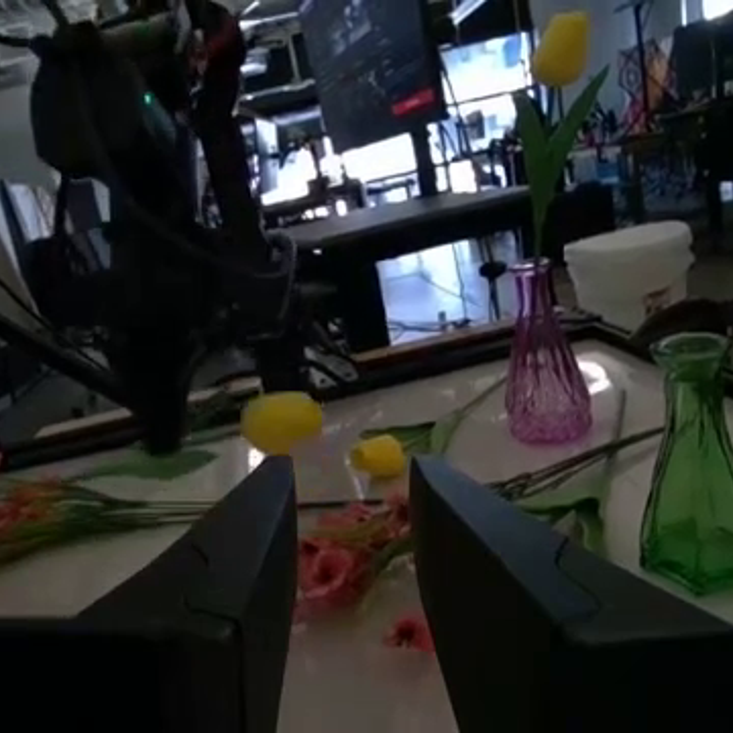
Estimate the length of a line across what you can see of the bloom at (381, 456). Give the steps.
Actual span ≈ 4.3 cm
Opposite edges: (351, 456), (404, 456)
Span in pixels = 404 − 351 = 53 px
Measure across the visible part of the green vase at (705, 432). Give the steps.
Actual span ≈ 13.4 cm
Opposite edges: (705, 334), (705, 593)
Span in pixels = 593 − 334 = 259 px
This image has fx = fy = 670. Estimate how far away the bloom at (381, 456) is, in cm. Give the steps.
Distance from the camera = focal length × actual span ÷ span in pixels = 670 × 4.3 ÷ 53 = 54.4 cm
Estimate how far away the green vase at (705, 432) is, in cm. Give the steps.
Distance from the camera = focal length × actual span ÷ span in pixels = 670 × 13.4 ÷ 259 = 34.7 cm
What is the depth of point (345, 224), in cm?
129.4
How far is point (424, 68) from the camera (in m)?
1.123
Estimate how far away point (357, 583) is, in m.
0.399
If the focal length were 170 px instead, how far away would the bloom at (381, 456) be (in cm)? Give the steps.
Distance from the camera = focal length × actual span ÷ span in pixels = 170 × 4.3 ÷ 53 = 13.8 cm
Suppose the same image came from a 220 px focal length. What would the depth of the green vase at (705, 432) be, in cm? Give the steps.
Distance from the camera = focal length × actual span ÷ span in pixels = 220 × 13.4 ÷ 259 = 11.4 cm
